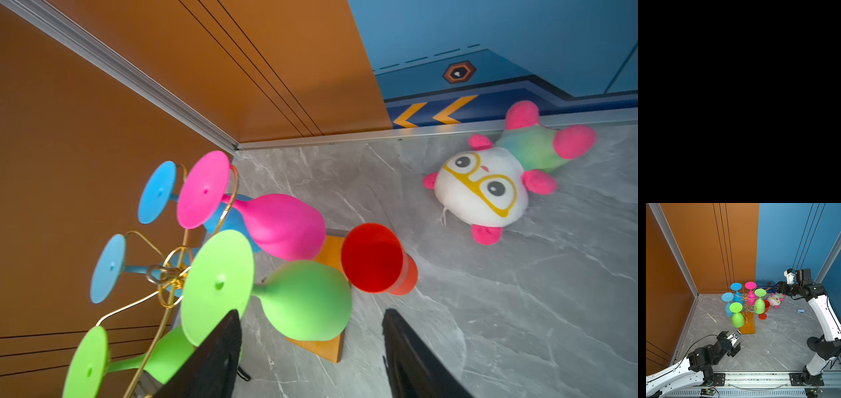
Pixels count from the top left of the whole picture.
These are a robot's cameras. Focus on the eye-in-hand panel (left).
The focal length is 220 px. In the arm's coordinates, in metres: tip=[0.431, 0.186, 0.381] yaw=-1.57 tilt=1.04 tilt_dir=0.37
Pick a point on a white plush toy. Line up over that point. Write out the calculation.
White plush toy: at (484, 186)
Spot straight below the gripper: (422, 312)
Gap right in the picture ≈ 0.125 m
Gap up in the picture ≈ 0.154 m
Picture right, in the arm's axes = (cos(yaw), sin(yaw)) = (cos(-1.57), sin(-1.57)) = (0.001, -1.000)
Picture up, in the arm's axes = (-sin(yaw), cos(yaw)) = (1.000, 0.001)
Move = gap right · picture right + gap up · picture up = 0.125 · (0.001, -1.000) + 0.154 · (1.000, 0.001) = (0.154, -0.125) m
New position = tip + move = (0.431, 0.186) + (0.154, -0.125) = (0.585, 0.061) m
Distance to move = √(0.154² + (-0.125)²) = 0.198 m
Lined up before moving (within 0.02 m)? 0.198 ≥ 0.02, so no
